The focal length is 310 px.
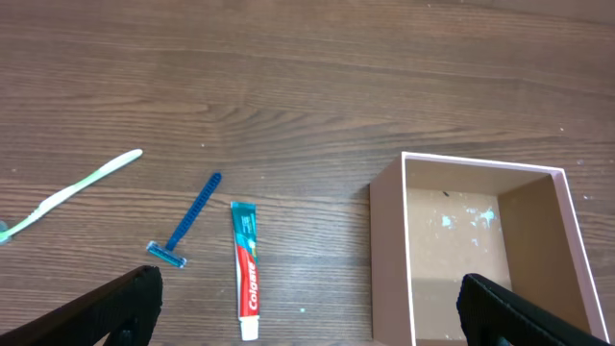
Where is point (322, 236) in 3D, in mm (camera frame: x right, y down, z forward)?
(17, 76, 376)

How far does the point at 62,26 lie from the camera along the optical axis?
42.5cm

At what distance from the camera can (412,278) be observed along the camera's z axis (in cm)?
37.3

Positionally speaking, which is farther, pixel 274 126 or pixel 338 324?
pixel 274 126

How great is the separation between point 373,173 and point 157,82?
12.34 inches

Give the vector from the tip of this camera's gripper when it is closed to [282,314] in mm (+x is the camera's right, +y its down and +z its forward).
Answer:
(-28, 120, 245)

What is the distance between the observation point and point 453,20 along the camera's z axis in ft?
1.757

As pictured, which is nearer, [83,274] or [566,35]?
[83,274]

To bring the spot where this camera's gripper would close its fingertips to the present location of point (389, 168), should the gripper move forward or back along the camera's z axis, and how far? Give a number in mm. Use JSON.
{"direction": "forward", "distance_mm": 245}

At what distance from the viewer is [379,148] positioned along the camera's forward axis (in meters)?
0.429

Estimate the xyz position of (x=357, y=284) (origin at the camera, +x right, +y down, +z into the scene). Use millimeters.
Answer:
(57, 128, 363)

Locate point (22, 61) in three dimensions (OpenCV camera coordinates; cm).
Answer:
(-36.9, -14.6, 39.9)

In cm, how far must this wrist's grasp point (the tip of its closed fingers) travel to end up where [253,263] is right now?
25.6

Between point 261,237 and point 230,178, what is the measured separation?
83 millimetres

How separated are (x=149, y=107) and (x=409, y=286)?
14.62 inches

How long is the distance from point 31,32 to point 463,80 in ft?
2.050

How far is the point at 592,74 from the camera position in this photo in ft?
1.768

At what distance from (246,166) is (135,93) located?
17.8cm

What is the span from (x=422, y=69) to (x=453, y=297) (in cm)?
33.3

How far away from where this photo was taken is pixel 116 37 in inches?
16.96

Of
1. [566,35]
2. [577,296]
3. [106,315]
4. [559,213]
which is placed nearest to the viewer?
[106,315]

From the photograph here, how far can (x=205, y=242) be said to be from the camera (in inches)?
13.96

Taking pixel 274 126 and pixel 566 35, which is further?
pixel 566 35

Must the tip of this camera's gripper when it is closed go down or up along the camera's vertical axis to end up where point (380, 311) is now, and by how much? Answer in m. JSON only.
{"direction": "down", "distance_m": 0.113}

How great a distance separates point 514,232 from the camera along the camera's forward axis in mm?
390

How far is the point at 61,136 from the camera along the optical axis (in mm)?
372

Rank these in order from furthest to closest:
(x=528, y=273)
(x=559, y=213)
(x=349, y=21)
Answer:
(x=349, y=21)
(x=528, y=273)
(x=559, y=213)
